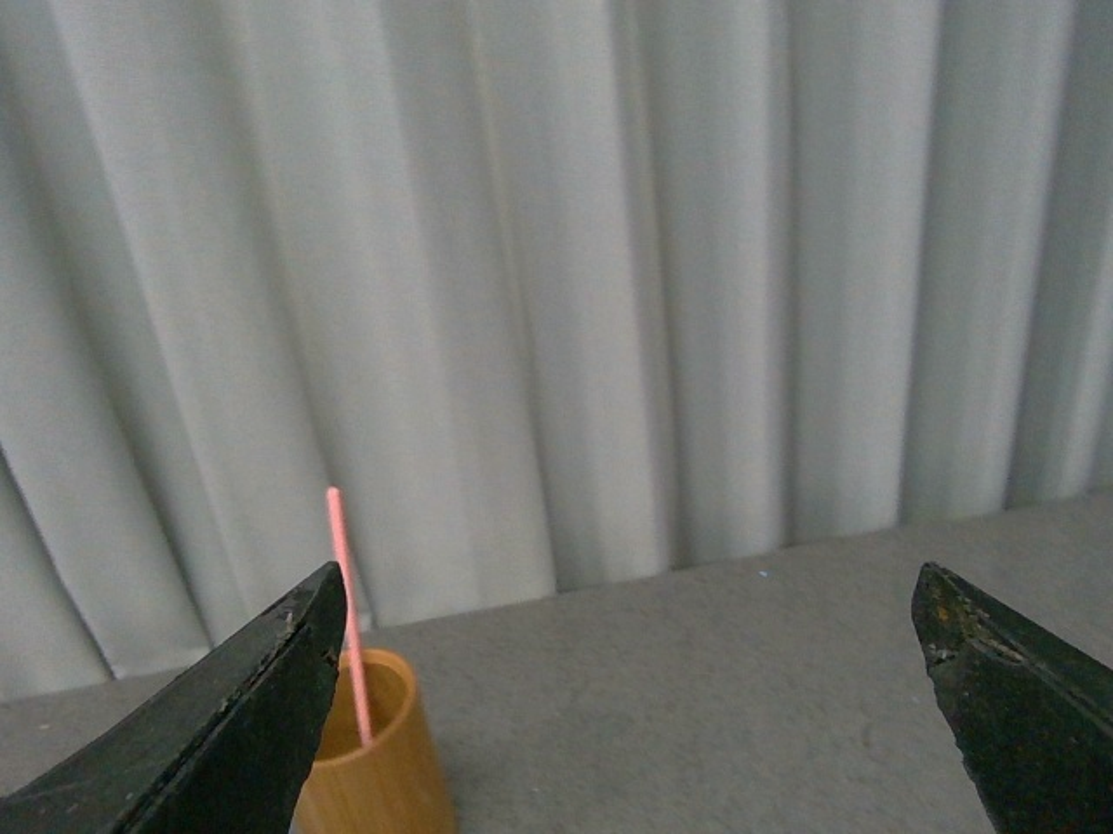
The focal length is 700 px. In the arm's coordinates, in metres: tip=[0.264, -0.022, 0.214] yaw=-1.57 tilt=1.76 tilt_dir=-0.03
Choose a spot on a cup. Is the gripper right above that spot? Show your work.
Cup: pixel (379, 789)
Where the gripper would land: below the image
Gap right in the image: about -0.130 m
Gap up in the image: about 0.178 m
Image right, in the arm's axes = (cos(yaw), sin(yaw)) = (cos(-1.57), sin(-1.57)) = (0.001, -1.000)
Image up, in the arm's axes = (-sin(yaw), cos(yaw)) = (1.000, 0.001)
Move = gap right * image right + gap up * image up = -0.130 * (0.001, -1.000) + 0.178 * (1.000, 0.001) = (0.178, 0.130) m
Target = tip + move = (0.264, -0.022) + (0.178, 0.130) = (0.442, 0.108) m
Length of the move = sqrt(0.178^2 + 0.130^2) = 0.220 m
Lined up (within 0.02 m)? 0.220 >= 0.02, so no
